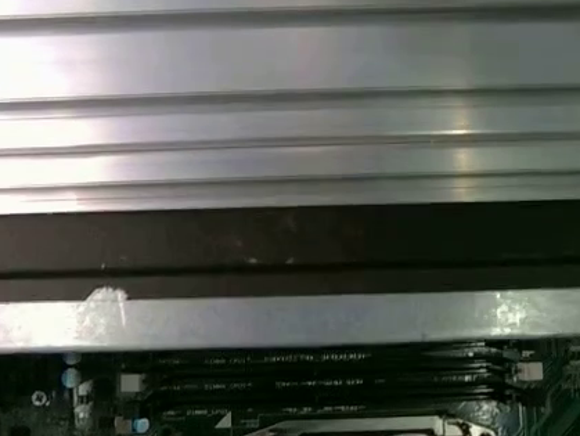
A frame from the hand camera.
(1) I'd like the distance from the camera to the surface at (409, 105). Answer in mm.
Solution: 262 millimeters
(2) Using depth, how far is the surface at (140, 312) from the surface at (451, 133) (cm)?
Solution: 22.0 centimeters
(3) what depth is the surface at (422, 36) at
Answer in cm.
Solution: 26.2 centimeters
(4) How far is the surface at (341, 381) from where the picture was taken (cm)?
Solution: 21.5 centimeters
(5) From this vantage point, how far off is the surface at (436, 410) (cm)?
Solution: 21.4 centimeters
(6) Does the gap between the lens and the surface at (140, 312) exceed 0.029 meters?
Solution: yes
